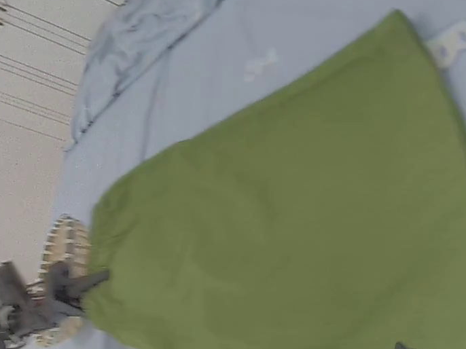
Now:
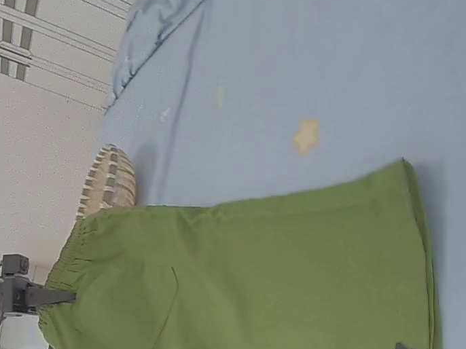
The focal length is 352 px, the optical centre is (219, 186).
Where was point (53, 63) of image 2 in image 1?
[12, 96]
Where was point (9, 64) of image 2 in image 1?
out of view
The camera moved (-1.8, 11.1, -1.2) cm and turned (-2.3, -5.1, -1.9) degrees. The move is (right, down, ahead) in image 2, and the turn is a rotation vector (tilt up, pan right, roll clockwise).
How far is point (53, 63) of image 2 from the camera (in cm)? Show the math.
Match in image 1: (12, 96)
Lens distortion: too large to triangulate
Depth by eye ≈ 206.1 cm
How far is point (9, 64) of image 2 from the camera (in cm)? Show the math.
Match in image 1: out of view, so can't triangulate
Depth by eye ≈ 211.0 cm
